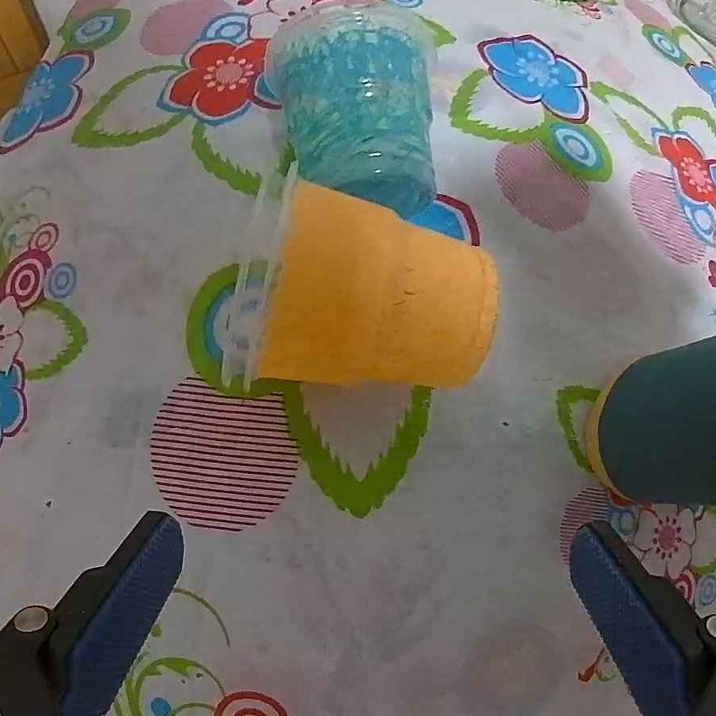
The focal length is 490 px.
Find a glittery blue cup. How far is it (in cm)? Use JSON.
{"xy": [355, 107], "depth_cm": 16.1}
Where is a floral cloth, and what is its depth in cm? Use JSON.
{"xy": [368, 580], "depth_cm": 17.5}
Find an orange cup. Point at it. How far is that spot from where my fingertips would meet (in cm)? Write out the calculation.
Where the fingertips would meet: pixel (372, 505), depth ~ 13.1 cm
Orange cup: pixel (375, 309), depth ~ 14.0 cm
Forward = object depth - fingertip depth = 14.0 - 13.1 = 0.9 cm
Right of the fingertips ~ 0.1 cm
Down from the fingertips ~ -5.4 cm
Straight-line distance = sqrt(forward**2 + right**2 + down**2) = sqrt(0.9**2 + 0.1**2 + (-5.4)**2) = 5.5 cm
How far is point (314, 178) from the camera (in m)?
0.169
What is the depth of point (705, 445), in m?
0.127
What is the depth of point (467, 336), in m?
0.153
